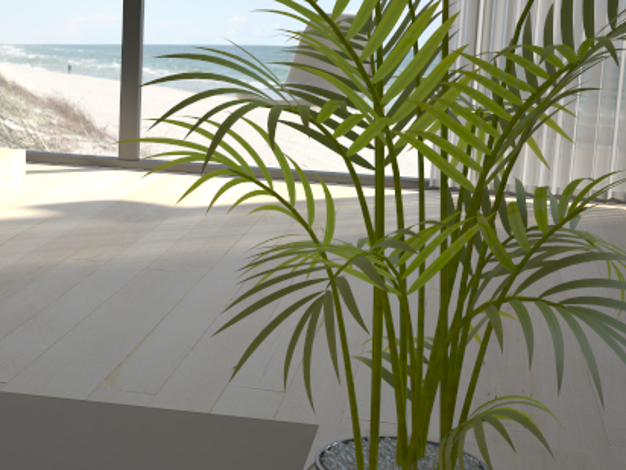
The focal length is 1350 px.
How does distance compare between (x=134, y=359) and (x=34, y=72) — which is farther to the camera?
(x=34, y=72)

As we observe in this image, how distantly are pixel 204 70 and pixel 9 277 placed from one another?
12303 millimetres

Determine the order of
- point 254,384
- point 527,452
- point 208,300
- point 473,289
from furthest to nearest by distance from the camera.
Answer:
point 208,300 → point 254,384 → point 527,452 → point 473,289

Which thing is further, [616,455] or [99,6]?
[99,6]

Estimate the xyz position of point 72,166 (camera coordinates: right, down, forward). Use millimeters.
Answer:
(-988, -281, 5455)

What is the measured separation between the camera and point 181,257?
3.79 meters

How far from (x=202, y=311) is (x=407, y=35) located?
1.84 meters

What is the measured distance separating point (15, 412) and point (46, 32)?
43.1 ft

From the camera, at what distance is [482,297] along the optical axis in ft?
11.6

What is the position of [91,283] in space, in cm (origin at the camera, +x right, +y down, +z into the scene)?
(-57, 12, 340)

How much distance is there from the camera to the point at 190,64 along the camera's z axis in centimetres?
1552

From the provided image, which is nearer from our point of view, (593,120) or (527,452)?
(527,452)

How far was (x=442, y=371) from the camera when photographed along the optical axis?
161cm

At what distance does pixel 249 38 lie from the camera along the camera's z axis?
1551 centimetres

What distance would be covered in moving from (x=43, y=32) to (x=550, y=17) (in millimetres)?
14033

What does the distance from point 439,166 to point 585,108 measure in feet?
12.3

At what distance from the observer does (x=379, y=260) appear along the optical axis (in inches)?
59.6

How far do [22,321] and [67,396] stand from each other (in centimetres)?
55

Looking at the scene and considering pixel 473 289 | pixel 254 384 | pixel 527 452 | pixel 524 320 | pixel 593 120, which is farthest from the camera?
pixel 593 120

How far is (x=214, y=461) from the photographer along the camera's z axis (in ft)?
8.04

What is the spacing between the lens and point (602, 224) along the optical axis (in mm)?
4768

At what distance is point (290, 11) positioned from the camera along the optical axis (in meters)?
15.5

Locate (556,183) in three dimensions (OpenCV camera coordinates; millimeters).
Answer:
(918, -196, 5197)
